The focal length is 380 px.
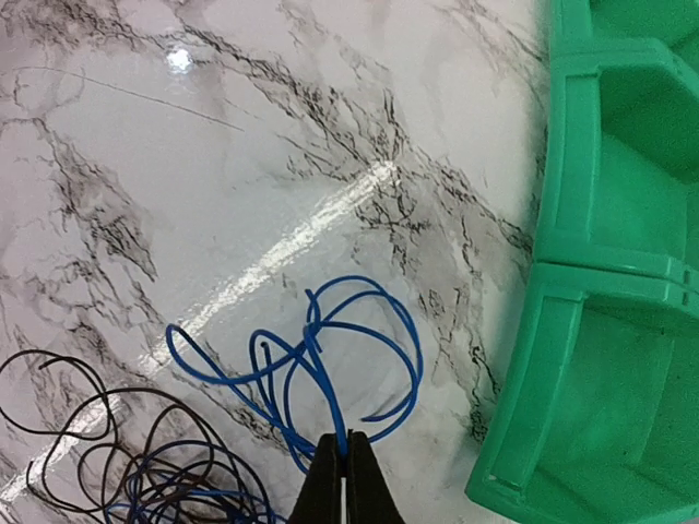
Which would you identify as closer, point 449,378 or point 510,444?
point 510,444

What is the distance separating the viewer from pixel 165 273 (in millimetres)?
171

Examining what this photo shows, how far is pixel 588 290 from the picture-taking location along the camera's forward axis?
0.14m

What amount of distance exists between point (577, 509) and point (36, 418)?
291mm

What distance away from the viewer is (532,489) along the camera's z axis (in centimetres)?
14.6

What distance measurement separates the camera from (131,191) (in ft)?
0.56

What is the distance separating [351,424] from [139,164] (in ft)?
0.56

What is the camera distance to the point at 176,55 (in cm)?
17.9

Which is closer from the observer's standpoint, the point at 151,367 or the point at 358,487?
the point at 358,487

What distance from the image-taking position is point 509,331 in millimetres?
188

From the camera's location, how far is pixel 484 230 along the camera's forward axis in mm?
190

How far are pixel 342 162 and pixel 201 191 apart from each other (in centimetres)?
7.2

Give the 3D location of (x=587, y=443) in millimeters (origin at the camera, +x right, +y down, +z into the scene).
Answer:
(159, 119, 187)

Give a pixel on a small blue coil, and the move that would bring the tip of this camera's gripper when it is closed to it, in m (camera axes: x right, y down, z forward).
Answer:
(360, 337), offset (0.009, -0.014, 0.086)

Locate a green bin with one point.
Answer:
(612, 328)

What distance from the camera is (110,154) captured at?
17.2cm

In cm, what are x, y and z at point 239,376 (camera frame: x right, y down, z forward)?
(-4.8, 5.6, 17.2)

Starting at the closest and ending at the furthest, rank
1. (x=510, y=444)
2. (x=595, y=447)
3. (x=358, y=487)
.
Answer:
(x=358, y=487) < (x=510, y=444) < (x=595, y=447)

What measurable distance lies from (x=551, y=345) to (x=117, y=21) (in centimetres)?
30.3
